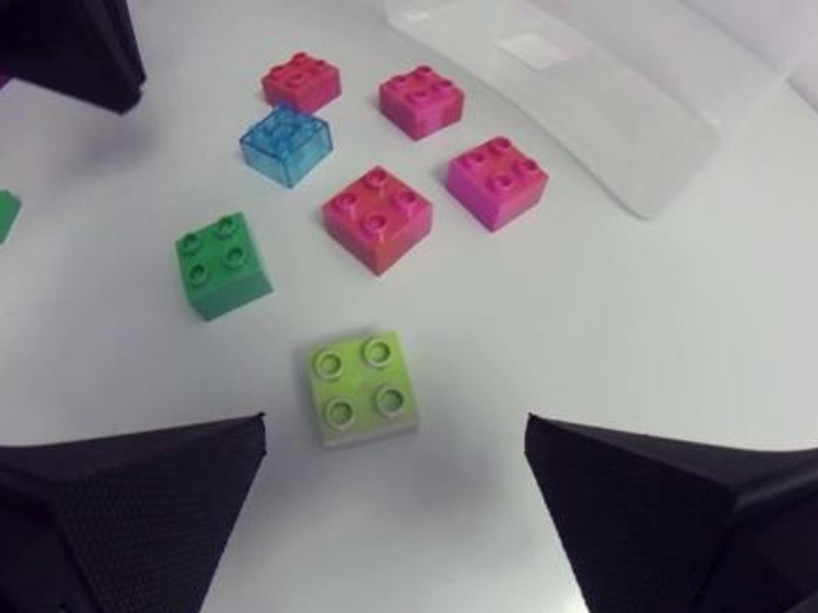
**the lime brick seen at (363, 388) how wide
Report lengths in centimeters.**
Approx. 3.1 cm.

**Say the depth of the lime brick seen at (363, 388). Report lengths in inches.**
Approx. 5.3 in.

